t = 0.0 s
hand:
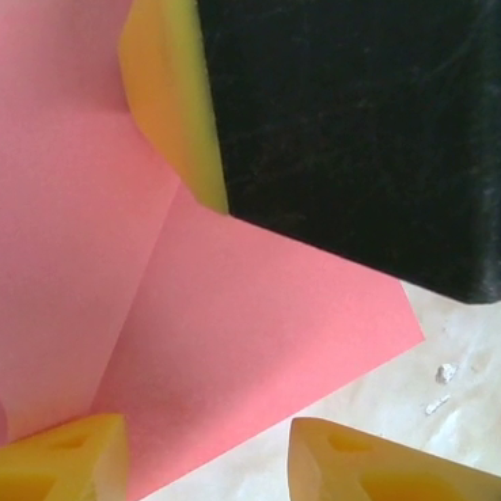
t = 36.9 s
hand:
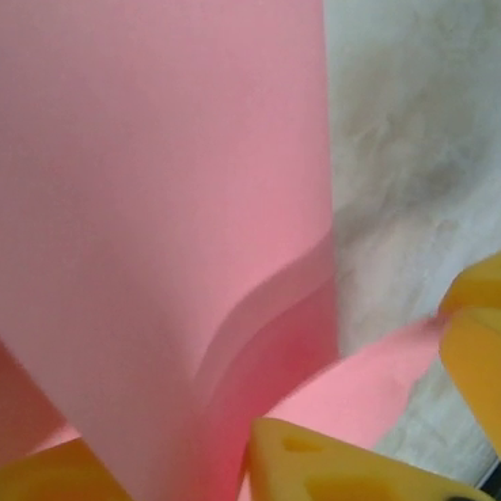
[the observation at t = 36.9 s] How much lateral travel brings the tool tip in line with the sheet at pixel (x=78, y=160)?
Left by 2.0 centimeters

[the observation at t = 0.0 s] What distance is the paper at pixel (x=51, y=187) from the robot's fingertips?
5.4 centimeters

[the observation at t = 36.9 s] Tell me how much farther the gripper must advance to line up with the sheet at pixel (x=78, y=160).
0.9 centimeters

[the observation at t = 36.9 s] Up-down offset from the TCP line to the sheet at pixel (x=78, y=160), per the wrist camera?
Up by 4.8 centimeters

